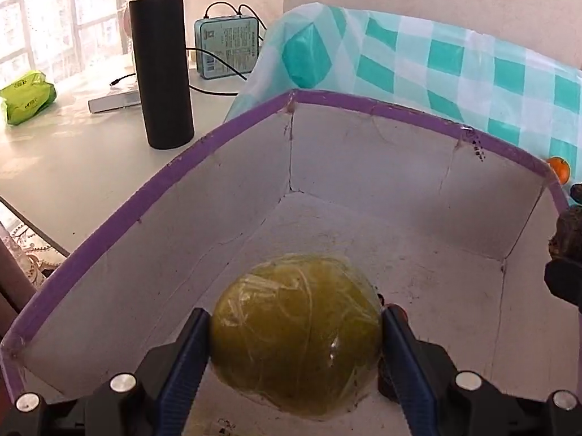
Judging by the photo, is the yellow-green fruit at (297,326) more to the left or more to the right than the green-and-white checked plastic cloth at (482,82)?
Left.
In terms of distance from the camera, is the green-and-white checked plastic cloth at (482,82) closer or farther than the yellow-green fruit at (297,326)?
Farther.
Compared with 31 millimetres, is the yellow-green fruit at (297,326) narrower?
Nope.
Which direction in the image, down or up, should the green-and-white checked plastic cloth at (482,82) be moved toward the yellow-green fruit at (297,326)?
Down.
